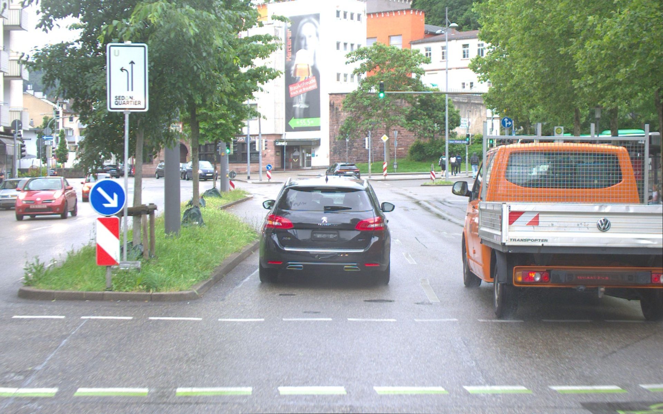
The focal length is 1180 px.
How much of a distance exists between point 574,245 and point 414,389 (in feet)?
10.0

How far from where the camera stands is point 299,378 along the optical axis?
29.5 feet

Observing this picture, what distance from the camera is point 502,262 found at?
44.0 feet

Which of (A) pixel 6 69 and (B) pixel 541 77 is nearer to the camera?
(B) pixel 541 77

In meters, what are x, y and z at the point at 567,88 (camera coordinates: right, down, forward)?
(8.71, -4.18, 43.30)

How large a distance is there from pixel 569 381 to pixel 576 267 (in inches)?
159

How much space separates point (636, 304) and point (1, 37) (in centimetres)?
5645

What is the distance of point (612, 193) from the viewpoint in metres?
13.3

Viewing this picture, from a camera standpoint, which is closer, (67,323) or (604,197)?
(67,323)

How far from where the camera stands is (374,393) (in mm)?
8458

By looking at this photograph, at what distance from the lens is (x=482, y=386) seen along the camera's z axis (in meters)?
8.86

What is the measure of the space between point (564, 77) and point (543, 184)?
112ft

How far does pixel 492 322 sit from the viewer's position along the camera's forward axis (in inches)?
486

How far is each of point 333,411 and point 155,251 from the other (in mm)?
8669

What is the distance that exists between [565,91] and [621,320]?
32963 mm

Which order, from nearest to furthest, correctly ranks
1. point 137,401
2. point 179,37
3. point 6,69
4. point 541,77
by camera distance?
point 137,401 < point 179,37 < point 541,77 < point 6,69

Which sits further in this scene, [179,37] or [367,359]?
[179,37]

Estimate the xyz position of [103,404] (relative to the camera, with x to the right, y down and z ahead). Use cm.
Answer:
(-152, 135, 795)

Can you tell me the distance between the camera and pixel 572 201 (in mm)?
13340

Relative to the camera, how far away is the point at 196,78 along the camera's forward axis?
1564 centimetres

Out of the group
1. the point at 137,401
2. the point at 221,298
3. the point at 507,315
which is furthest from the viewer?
the point at 221,298

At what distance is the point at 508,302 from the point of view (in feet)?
40.6

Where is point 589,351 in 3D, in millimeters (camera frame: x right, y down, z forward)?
(2378, 1345, 10809)
